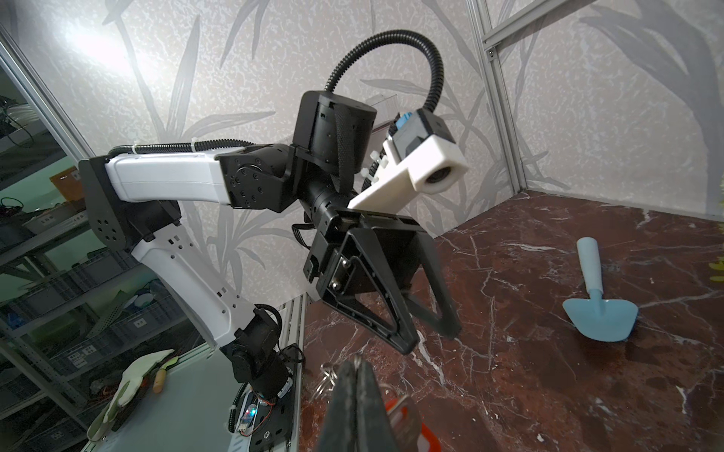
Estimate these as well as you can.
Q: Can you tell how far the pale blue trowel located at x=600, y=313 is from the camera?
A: 0.341 m
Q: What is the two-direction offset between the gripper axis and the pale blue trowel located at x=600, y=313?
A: 0.336 m right, 0.162 m down
